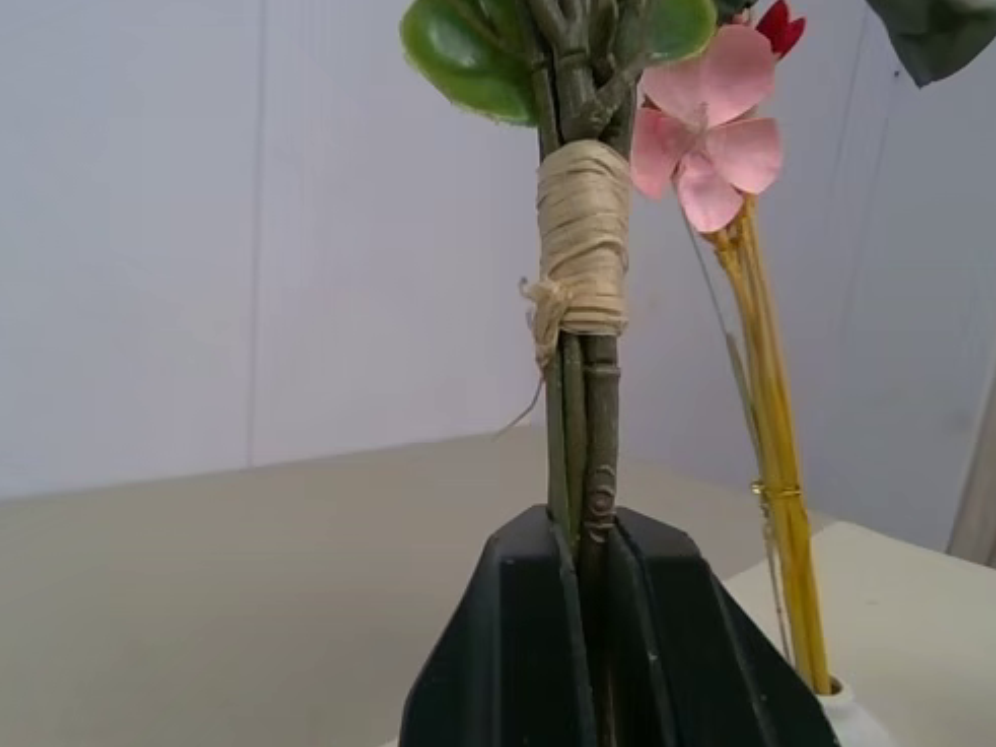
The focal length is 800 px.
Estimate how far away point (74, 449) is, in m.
0.592
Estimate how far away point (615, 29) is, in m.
0.098
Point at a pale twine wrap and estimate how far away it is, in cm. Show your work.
Position in the image: (583, 201)
Edge pixels: (574, 330), (580, 140)
Size in pixels = sqrt((580 - 574)**2 + (330 - 140)**2) = 190 px
Real size ~ 2.2 cm
Distance = focal length * real size / size in pixels = 800 * 2.2 / 190 = 9.3 cm
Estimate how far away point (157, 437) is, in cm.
63.8
